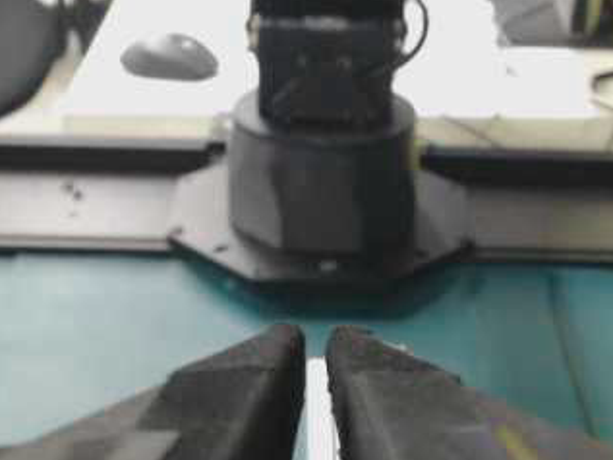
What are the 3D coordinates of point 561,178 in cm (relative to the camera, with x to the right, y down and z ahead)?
(19.2, -3.9, 94.7)

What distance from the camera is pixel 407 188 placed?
79.1cm

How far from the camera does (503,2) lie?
4.519ft

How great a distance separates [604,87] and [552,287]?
404 mm

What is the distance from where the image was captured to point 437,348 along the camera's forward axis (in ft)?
2.408

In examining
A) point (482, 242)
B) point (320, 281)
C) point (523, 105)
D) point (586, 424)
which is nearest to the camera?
point (586, 424)

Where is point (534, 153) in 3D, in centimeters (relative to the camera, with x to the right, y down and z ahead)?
(17.3, -5.8, 95.5)

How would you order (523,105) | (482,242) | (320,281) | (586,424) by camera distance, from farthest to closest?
(523,105), (482,242), (320,281), (586,424)

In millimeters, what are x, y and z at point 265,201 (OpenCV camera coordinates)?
(-25, -17, 777)

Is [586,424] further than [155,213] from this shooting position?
No

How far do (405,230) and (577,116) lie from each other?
0.345 m

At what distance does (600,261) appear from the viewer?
831mm

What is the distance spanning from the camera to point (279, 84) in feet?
2.396

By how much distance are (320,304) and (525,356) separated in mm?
131

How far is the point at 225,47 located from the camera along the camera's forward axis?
1257 mm

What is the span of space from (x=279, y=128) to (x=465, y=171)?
240 millimetres

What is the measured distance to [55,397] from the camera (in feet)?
2.248

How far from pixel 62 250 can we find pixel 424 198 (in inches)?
9.76

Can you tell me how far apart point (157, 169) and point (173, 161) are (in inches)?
0.51

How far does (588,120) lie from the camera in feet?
3.583

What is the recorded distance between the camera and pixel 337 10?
69.9cm

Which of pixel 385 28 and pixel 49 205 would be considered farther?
pixel 49 205
